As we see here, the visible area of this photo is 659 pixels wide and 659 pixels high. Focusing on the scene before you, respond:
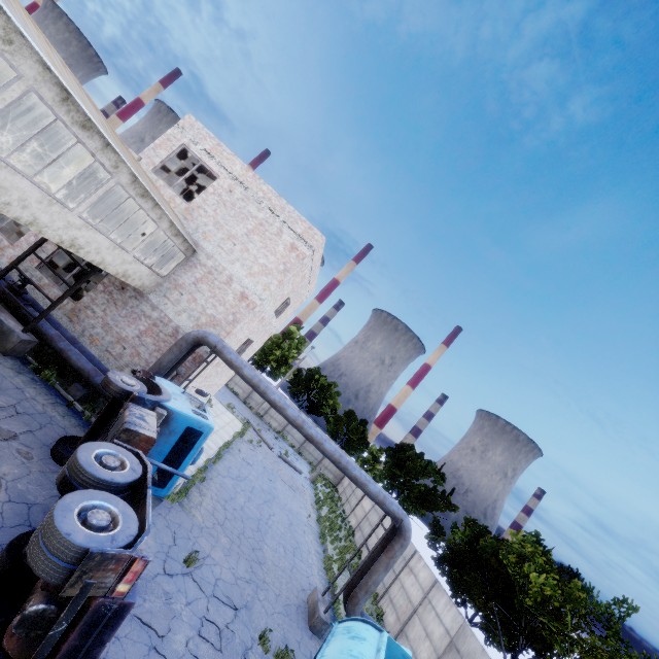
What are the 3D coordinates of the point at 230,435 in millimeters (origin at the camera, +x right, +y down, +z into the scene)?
(-7327, 7783, 24297)

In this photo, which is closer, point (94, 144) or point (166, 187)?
point (94, 144)

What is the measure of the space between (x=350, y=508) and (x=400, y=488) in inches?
200

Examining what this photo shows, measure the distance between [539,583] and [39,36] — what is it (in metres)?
23.7

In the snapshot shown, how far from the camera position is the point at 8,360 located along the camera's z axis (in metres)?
11.6

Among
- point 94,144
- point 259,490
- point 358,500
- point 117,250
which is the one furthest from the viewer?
point 358,500

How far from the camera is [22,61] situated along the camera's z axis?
6121 millimetres

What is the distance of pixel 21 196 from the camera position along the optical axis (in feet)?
25.7

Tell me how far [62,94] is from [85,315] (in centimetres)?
1074

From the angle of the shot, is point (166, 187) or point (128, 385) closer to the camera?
point (128, 385)

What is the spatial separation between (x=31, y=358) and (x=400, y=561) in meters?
21.7

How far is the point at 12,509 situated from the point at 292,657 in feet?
29.7

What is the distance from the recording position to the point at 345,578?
18.7 metres

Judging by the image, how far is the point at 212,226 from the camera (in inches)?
642

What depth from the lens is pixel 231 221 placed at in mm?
16422

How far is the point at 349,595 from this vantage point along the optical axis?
13336 millimetres

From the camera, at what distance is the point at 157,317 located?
15.4m

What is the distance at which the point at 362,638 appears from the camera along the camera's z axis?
862 centimetres

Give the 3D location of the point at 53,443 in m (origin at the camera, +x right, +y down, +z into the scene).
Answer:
(-8.36, 3.44, 9.96)

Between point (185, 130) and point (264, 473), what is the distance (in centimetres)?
2135

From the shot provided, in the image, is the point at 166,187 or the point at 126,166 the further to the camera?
the point at 166,187

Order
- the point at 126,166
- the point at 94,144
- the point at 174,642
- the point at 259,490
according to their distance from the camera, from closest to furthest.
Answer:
the point at 174,642 < the point at 94,144 < the point at 126,166 < the point at 259,490

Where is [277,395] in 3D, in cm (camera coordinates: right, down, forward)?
(-212, 270, 1341)
